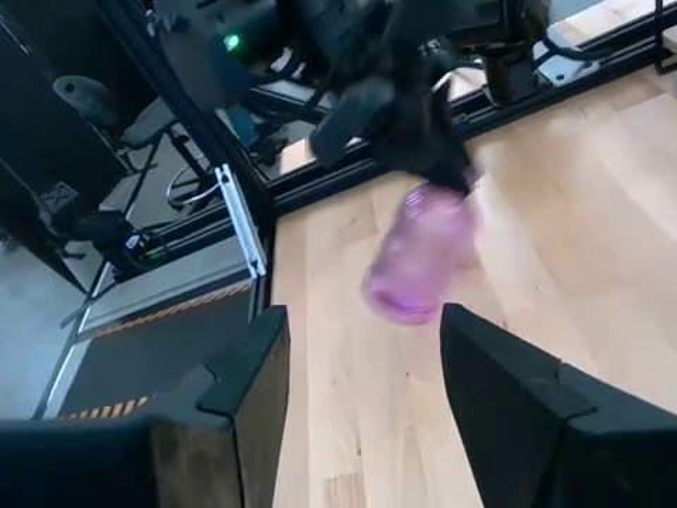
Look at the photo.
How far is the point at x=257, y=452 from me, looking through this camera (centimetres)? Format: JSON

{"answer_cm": 7.3}

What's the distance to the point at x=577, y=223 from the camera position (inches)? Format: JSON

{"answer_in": 16.9}

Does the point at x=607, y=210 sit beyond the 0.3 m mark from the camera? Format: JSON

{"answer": true}

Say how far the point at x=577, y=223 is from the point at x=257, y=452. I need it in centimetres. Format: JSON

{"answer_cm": 43.0}

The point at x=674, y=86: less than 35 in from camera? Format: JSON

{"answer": true}

